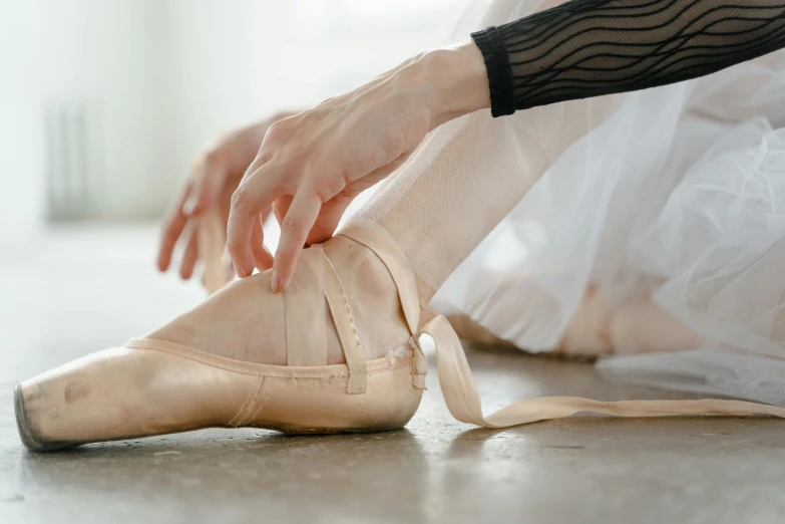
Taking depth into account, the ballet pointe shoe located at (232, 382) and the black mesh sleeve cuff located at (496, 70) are 0.243m apart.
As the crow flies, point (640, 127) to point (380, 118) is 0.317m.
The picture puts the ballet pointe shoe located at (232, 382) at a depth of 0.833m.
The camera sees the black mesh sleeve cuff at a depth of 0.853m.
